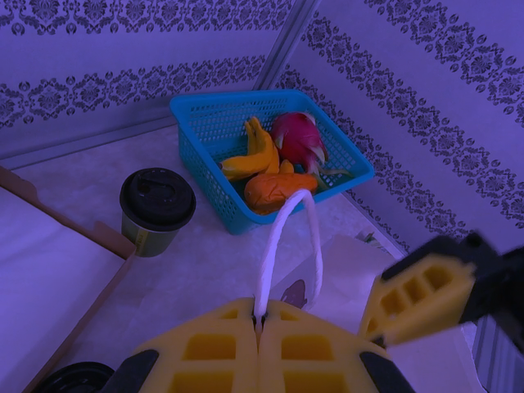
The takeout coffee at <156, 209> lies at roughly 360 millimeters from the camera.
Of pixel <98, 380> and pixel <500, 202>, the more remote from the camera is pixel <500, 202>.
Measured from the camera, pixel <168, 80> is 602 millimeters away.
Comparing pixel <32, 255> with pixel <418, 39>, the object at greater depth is pixel <418, 39>.
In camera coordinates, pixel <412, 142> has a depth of 680 millimeters.
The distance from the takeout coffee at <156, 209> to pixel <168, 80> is 341 millimeters.
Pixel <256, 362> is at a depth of 62 millimeters.
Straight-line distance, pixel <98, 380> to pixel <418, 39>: 727 millimeters.
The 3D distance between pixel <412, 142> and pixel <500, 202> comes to 200 millimeters.
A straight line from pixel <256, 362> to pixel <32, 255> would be 411 millimeters long.
